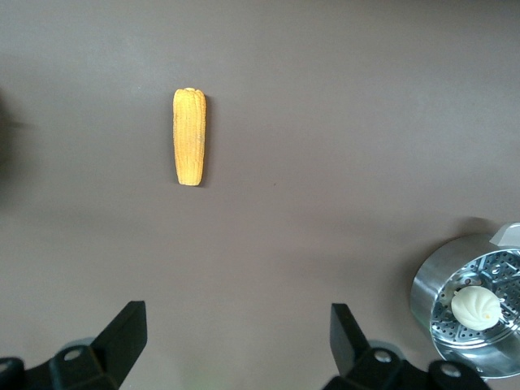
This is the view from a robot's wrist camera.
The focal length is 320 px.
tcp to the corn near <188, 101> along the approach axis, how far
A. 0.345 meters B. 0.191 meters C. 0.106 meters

A. 0.345 meters

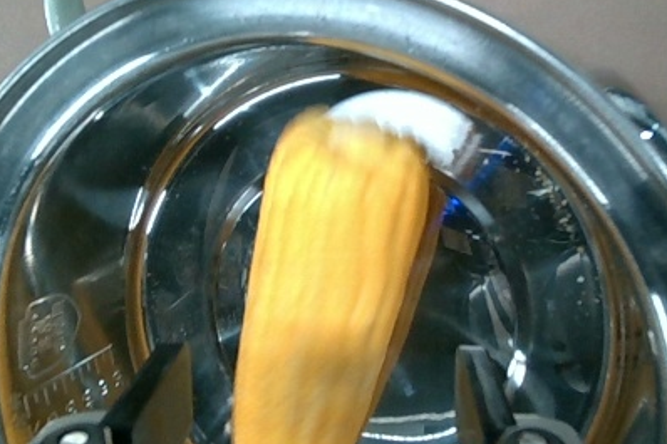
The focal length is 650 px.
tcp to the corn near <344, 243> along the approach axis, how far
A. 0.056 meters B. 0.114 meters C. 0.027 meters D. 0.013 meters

C. 0.027 meters

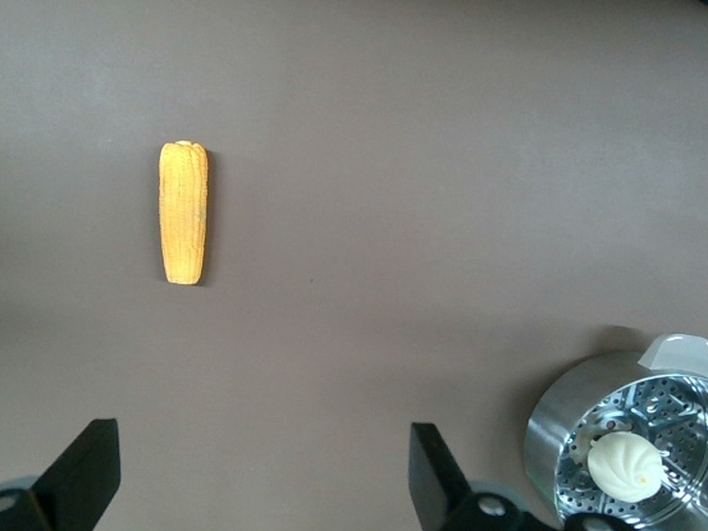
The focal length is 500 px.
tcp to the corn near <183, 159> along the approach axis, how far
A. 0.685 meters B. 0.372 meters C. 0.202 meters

B. 0.372 meters

